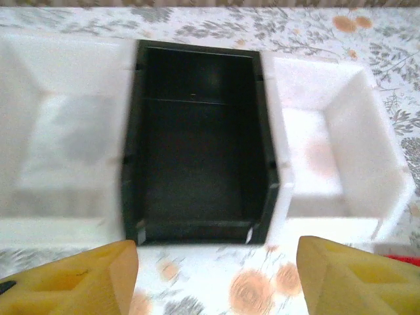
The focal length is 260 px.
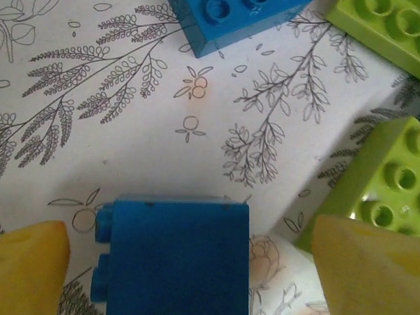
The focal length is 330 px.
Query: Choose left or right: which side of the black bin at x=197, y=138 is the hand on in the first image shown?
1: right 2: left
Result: 1
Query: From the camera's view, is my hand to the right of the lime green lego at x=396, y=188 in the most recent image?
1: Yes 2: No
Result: 2
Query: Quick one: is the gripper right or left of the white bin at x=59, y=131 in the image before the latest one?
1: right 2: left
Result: 1
